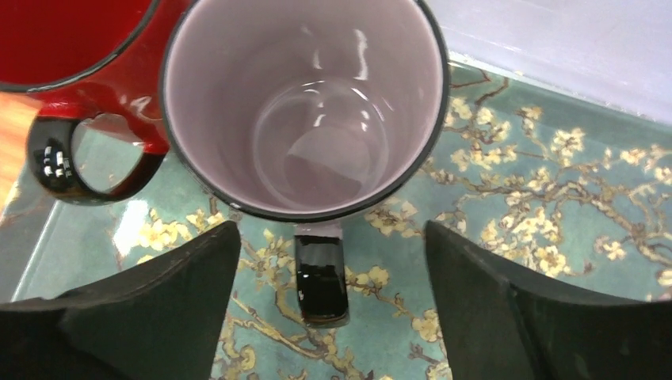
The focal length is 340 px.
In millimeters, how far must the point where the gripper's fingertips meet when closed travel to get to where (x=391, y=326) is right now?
68

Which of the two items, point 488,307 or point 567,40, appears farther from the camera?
point 567,40

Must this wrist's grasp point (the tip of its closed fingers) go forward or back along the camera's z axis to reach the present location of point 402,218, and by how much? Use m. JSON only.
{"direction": "forward", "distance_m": 0.032}

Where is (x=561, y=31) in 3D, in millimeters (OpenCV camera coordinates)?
(134, -92, 198)

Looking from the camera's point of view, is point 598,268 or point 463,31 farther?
point 463,31

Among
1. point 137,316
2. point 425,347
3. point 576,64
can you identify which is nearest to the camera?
point 137,316

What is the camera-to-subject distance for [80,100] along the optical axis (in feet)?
0.38

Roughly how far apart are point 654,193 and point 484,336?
0.531 feet

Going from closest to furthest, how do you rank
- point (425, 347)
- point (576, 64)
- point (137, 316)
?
point (137, 316) → point (425, 347) → point (576, 64)

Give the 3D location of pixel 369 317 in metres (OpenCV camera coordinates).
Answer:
(0.019, 0.066, 0.174)

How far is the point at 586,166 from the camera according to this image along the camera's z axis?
181 mm

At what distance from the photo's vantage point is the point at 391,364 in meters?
0.17

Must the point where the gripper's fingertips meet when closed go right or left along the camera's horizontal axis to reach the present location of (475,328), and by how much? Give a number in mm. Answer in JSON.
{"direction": "right", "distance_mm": 46}

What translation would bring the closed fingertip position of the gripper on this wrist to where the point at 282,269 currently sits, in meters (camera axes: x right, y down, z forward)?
(-0.021, 0.025, 0.030)

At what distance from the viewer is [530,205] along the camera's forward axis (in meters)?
0.18

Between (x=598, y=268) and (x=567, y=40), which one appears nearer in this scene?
(x=598, y=268)

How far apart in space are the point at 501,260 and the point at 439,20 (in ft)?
0.52

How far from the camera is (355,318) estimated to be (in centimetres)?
17.4

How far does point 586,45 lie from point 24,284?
1.133 ft

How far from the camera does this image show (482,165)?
18.4cm

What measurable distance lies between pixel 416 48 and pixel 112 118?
0.390ft

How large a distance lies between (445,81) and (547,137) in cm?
11.9

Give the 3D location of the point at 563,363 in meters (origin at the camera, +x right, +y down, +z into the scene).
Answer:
(0.042, 0.032, 0.062)

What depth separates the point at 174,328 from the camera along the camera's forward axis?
0.09 m

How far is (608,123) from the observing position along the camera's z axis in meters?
0.18

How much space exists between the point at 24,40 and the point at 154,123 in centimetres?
5.6

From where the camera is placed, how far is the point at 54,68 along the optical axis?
0.462 ft
